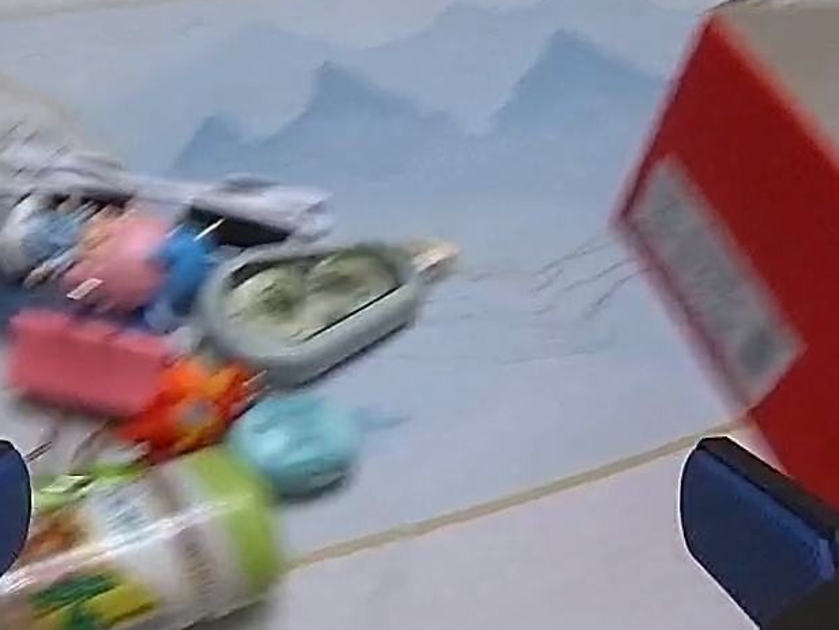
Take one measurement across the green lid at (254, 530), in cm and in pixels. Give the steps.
Actual size ≈ 3.9 cm
Edge pixels: (209, 449), (280, 575)
Size in the image = sqrt((280 - 209)^2 + (575 - 449)^2) = 145 px
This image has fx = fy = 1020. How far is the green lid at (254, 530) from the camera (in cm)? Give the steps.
Distance from the camera = focal length * actual size / size in the image = 1020 * 3.9 / 145 = 27.4 cm
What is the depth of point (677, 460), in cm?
34.6
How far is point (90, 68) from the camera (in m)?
0.441
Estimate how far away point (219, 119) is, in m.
0.431
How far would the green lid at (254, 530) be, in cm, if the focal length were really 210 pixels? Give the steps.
Distance from the camera = focal length * actual size / size in the image = 210 * 3.9 / 145 = 5.6 cm
